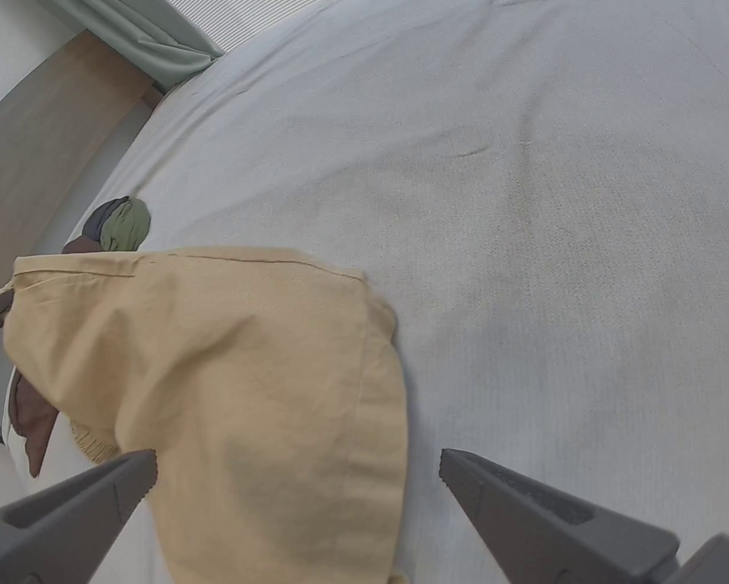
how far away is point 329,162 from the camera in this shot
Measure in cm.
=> 27.4 centimeters
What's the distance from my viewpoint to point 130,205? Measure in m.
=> 0.435 meters
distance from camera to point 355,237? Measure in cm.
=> 21.9 centimeters
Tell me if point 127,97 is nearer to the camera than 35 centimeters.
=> no
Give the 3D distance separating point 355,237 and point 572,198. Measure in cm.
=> 14.3 centimeters
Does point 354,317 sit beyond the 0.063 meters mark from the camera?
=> yes
